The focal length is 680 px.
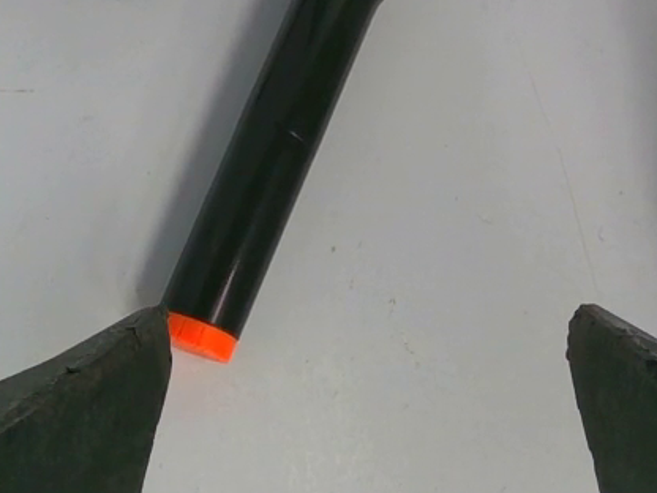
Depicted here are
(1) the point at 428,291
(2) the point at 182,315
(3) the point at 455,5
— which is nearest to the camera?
(2) the point at 182,315

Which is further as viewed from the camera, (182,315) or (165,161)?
(165,161)

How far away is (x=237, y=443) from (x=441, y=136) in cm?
18.3

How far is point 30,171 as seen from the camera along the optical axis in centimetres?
27.0

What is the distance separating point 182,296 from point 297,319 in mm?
61

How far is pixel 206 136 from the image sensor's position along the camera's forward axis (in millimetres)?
301

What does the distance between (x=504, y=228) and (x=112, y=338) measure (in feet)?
0.882

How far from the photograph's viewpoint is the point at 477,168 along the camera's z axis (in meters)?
0.358

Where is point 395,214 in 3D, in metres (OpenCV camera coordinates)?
(0.033, -0.016, 0.332)

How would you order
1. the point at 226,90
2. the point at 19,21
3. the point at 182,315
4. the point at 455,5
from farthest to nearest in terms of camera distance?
the point at 455,5
the point at 226,90
the point at 19,21
the point at 182,315

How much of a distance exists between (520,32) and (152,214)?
241mm

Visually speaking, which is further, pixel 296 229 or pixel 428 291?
pixel 428 291

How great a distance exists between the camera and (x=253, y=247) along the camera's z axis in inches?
10.56

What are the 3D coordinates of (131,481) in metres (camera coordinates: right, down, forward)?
(-0.036, 0.043, 0.128)

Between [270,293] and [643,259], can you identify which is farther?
[643,259]

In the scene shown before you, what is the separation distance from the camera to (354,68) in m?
0.340

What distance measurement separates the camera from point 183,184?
0.293m

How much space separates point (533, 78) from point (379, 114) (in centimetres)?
11.0

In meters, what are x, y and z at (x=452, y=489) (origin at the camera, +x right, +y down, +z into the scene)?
(0.058, 0.113, 0.314)

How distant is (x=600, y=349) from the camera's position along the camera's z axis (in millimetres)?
126

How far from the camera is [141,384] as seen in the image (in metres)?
0.134

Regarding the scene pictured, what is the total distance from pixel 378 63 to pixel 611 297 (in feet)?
0.612

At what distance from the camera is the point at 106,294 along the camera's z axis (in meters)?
0.272
